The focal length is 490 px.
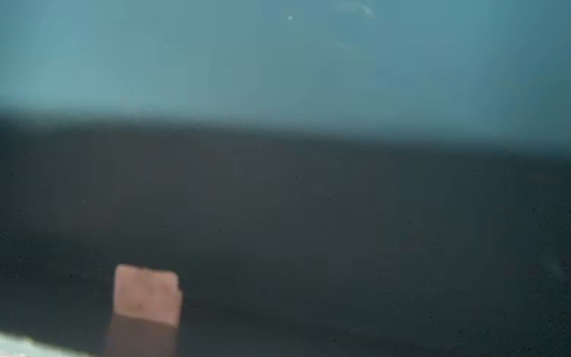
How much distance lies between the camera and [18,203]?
0.434 feet

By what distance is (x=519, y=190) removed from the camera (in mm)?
127

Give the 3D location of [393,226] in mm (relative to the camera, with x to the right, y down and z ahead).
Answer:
(23, 9, 129)

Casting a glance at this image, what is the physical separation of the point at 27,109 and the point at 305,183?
83mm

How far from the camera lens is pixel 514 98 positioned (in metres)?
0.13

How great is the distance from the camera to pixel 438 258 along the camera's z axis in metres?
0.13

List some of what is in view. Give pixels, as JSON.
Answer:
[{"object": "pink plug", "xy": [146, 293]}]

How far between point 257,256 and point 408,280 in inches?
1.36

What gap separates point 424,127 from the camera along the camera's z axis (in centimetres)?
12.8

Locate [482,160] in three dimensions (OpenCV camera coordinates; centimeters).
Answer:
(4.2, -0.5, 12.8)

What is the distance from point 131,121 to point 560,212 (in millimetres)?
102

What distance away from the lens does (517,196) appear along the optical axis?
0.13 meters

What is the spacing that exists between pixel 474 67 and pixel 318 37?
3.6cm

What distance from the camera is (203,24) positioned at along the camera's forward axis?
0.436 feet

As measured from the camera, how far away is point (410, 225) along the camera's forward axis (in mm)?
129
